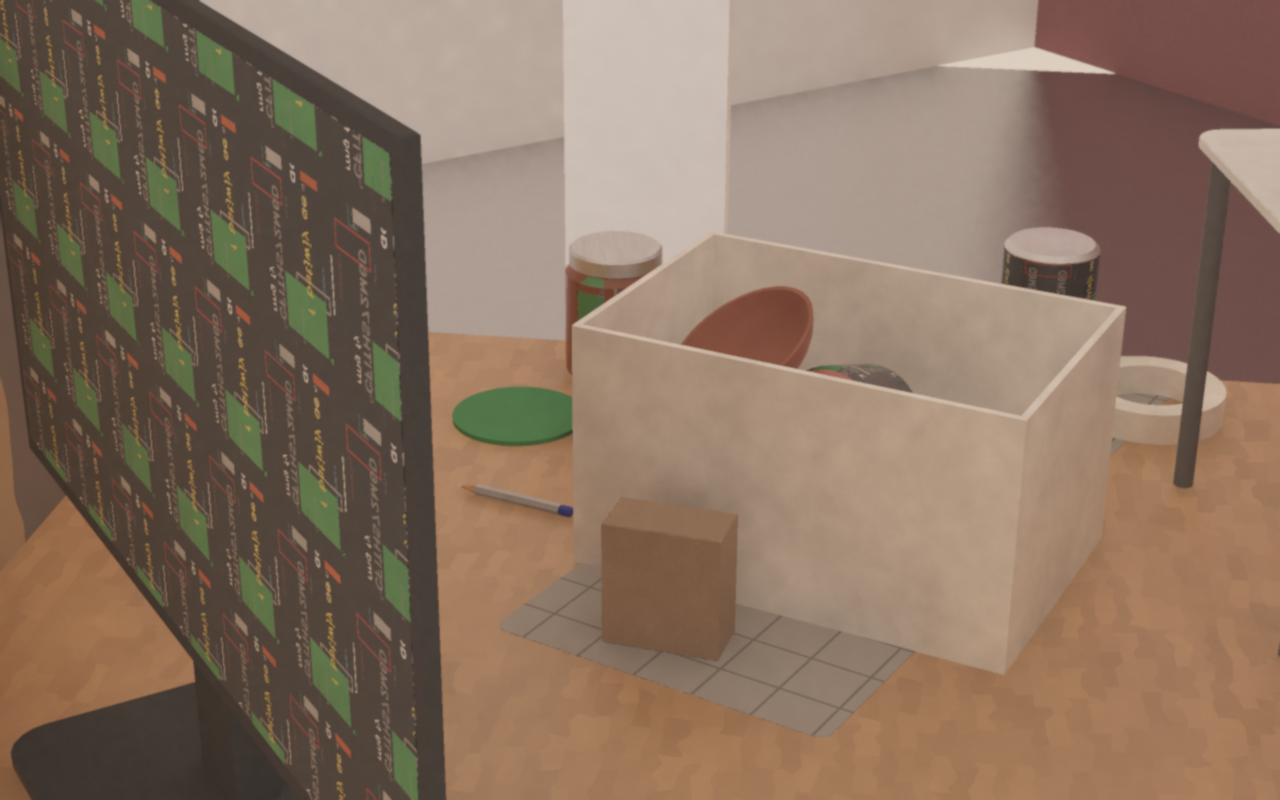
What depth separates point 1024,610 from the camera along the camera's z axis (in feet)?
4.30

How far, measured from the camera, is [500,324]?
4235 mm

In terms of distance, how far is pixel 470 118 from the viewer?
5191 millimetres

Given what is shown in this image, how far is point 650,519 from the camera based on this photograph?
130.1 centimetres

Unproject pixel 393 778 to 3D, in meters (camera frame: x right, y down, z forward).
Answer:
(-0.103, 0.158, 0.894)

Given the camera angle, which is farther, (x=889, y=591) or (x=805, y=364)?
(x=805, y=364)

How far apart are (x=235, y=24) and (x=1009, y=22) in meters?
5.41

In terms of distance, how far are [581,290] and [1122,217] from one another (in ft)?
11.12

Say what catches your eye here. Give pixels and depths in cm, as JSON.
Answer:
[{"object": "box", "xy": [668, 578], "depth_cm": 129.7}]

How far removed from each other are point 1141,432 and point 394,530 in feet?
2.93

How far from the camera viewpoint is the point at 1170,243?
467.9cm

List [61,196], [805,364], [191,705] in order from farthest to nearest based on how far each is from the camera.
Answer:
1. [805,364]
2. [191,705]
3. [61,196]

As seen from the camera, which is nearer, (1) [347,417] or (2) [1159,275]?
(1) [347,417]

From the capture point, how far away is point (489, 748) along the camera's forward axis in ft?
4.02

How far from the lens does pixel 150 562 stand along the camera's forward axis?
116.3 cm

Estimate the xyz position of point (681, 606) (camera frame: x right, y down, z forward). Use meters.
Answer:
(0.025, 0.126, 1.302)

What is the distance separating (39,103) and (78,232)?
0.08 metres

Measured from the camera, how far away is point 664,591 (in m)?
1.30
